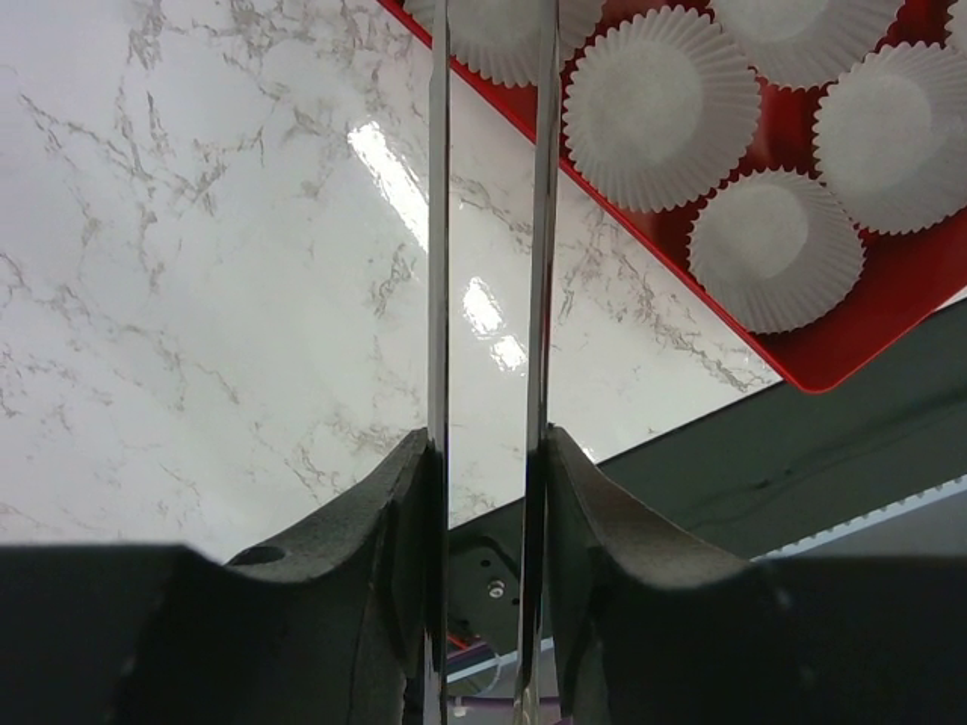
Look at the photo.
Measure the gap from the fingertips to the red box located at x=914, y=272.
about 8.4in

